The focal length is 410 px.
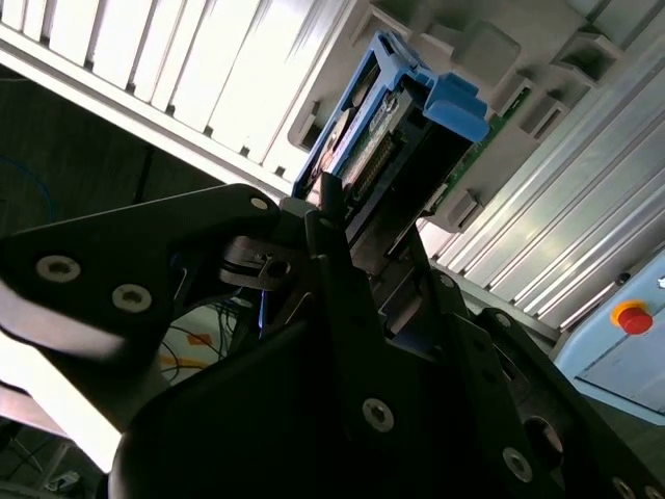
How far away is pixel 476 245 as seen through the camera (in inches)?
17.94

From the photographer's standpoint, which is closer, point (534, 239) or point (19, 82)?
point (534, 239)

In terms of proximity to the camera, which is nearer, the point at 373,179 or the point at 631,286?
the point at 373,179

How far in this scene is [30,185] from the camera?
1.35 meters

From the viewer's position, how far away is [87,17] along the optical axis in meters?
0.35

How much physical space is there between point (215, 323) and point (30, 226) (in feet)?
2.41

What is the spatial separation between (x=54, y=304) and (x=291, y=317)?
53 mm

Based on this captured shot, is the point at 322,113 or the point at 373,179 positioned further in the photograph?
the point at 322,113

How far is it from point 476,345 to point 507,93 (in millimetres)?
324

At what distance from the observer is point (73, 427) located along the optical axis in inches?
2.69

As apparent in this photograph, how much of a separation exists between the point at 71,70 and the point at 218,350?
1259 mm

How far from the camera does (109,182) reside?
4.348ft

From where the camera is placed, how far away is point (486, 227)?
1.450 ft

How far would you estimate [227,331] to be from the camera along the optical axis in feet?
4.75

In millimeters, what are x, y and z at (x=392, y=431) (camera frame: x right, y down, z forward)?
(10, 30, 66)

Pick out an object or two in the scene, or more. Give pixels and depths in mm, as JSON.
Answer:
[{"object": "disk", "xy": [400, 125], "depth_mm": 126}]

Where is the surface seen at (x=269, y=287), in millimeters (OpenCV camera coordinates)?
(-17, 11, 113)

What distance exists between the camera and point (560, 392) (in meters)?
0.10
